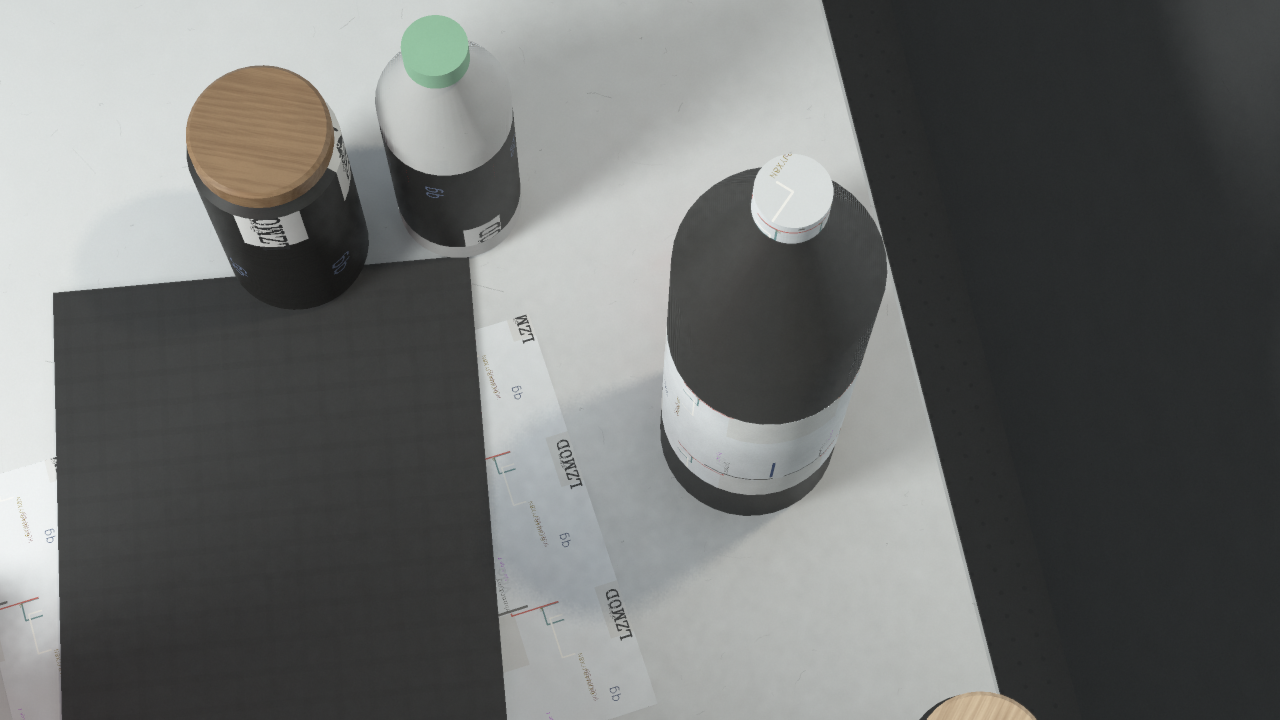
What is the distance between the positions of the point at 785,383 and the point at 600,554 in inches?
8.92

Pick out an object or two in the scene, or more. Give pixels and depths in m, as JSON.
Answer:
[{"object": "bottle", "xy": [449, 139], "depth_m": 1.054}]

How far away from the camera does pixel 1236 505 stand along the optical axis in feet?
4.93

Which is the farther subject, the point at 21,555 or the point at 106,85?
the point at 106,85

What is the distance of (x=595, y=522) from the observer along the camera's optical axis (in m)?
1.14

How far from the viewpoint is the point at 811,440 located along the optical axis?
3.404 feet

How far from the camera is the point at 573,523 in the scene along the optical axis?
3.736 feet

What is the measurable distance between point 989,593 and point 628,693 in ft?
3.33

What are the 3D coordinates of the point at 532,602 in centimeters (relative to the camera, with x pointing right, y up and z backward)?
(-5.3, -11.9, -112.6)

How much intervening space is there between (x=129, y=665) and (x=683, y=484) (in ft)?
0.93

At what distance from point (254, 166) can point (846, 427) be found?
12.82 inches

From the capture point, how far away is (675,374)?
39.78 inches

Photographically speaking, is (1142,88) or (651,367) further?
(1142,88)

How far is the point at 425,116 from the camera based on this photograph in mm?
1045

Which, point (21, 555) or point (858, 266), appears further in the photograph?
point (21, 555)

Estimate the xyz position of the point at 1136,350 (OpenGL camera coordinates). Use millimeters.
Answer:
(358, 7, -1658)

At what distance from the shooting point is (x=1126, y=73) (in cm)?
155.9

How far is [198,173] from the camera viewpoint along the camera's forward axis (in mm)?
1041
